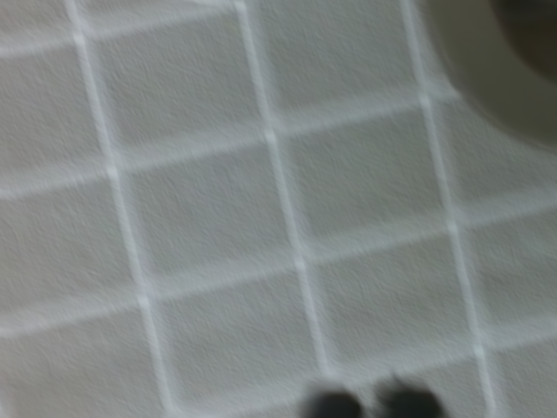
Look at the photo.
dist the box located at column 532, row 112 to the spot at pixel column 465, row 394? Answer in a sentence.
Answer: The 3D distance between the box located at column 532, row 112 and the spot at pixel column 465, row 394 comes to 121 mm.
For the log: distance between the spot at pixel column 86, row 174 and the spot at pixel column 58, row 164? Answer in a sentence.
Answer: The distance of the spot at pixel column 86, row 174 from the spot at pixel column 58, row 164 is about 9 mm.
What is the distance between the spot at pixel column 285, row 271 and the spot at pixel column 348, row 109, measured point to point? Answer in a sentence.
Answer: The actual distance between the spot at pixel column 285, row 271 and the spot at pixel column 348, row 109 is close to 51 mm.
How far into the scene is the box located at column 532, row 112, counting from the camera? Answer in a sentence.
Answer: The box located at column 532, row 112 appears at a camera distance of 217 mm.
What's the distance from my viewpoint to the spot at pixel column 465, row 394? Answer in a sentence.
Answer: The distance between the lens and the spot at pixel column 465, row 394 is 311 mm.
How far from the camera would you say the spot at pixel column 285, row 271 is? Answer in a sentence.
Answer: The camera is separated from the spot at pixel column 285, row 271 by 307 mm.
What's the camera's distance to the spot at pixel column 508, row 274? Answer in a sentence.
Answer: The spot at pixel column 508, row 274 sits 309 mm from the camera.
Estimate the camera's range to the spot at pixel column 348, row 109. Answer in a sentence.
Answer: The depth at the spot at pixel column 348, row 109 is 305 mm.
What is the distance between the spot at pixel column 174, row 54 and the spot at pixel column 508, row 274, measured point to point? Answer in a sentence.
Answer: distance from the spot at pixel column 174, row 54 to the spot at pixel column 508, row 274 is roughly 118 mm
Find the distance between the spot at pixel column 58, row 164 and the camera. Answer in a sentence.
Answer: The camera is separated from the spot at pixel column 58, row 164 by 304 mm.
